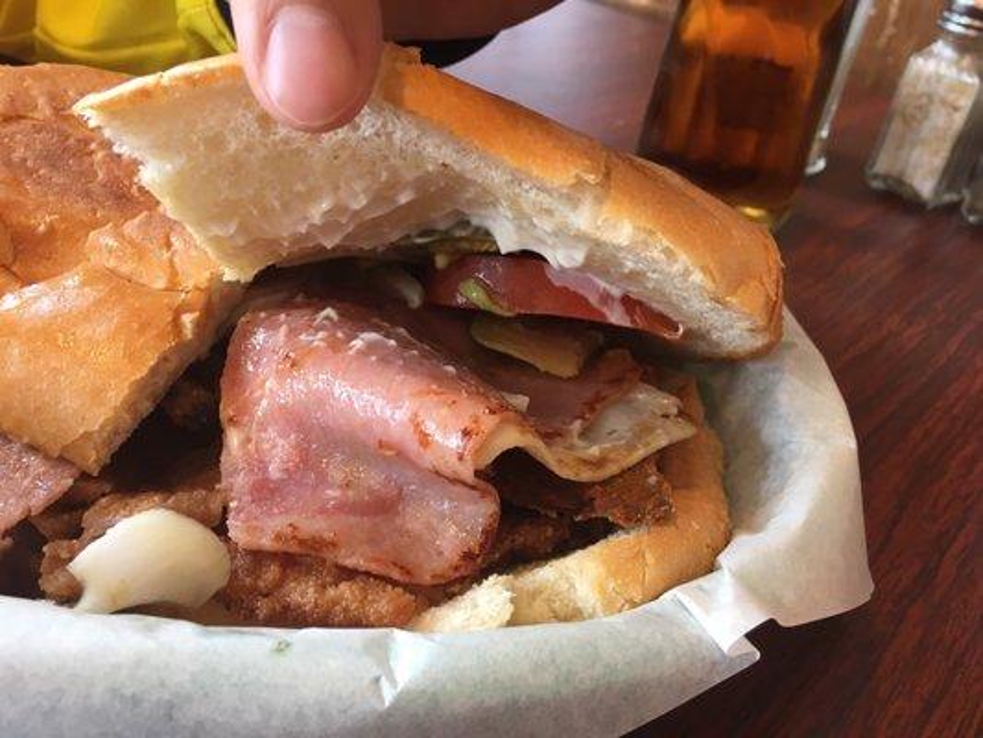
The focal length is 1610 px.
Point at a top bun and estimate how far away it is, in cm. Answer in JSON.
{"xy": [441, 185], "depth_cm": 26.7}
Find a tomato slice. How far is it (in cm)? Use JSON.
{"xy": [541, 294], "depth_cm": 27.6}
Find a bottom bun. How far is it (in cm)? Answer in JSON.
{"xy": [613, 556], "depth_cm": 25.8}
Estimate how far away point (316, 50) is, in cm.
22.4
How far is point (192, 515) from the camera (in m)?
0.257
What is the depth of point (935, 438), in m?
0.352
